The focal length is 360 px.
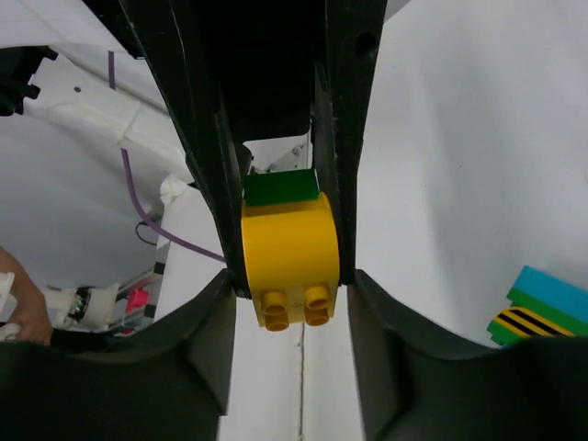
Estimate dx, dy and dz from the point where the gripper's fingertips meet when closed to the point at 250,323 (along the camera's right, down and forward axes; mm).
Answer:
(-74, 129, 401)

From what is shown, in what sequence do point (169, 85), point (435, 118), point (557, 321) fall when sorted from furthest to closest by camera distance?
point (435, 118), point (557, 321), point (169, 85)

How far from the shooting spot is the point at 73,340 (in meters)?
1.033

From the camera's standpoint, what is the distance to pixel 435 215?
376 millimetres

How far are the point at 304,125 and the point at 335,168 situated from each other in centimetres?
5.8

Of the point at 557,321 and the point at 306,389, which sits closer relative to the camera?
the point at 557,321

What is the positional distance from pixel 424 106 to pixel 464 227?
17.4 centimetres

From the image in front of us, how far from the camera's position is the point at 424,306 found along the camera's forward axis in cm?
35.0

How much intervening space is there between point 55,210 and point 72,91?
3.563 feet

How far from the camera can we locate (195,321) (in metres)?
0.091

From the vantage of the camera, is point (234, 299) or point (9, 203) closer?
point (234, 299)

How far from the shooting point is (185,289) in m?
0.768

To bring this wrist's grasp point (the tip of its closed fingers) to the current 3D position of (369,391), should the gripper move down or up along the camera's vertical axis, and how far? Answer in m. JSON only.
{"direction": "down", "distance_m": 0.026}

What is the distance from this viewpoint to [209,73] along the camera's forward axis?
0.111 m

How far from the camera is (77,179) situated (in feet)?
3.812

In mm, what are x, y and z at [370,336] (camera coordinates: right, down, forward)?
(20, 31, 101)

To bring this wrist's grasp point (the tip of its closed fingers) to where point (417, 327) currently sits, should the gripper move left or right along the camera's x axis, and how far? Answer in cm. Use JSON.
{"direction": "right", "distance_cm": 3.1}

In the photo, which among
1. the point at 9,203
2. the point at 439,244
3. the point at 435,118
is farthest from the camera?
the point at 9,203

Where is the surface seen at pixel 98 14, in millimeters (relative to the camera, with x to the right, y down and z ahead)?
(-129, -134, 227)

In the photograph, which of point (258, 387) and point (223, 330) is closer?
point (223, 330)

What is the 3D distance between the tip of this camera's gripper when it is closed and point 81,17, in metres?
0.224

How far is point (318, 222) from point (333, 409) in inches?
13.03

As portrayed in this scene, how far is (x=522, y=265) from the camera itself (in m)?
0.296

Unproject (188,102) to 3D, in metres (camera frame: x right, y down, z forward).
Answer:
(-0.034, -0.037, 0.108)

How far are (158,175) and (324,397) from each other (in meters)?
0.993

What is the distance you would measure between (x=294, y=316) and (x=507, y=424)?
0.333 ft

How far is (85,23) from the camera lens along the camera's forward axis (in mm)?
235
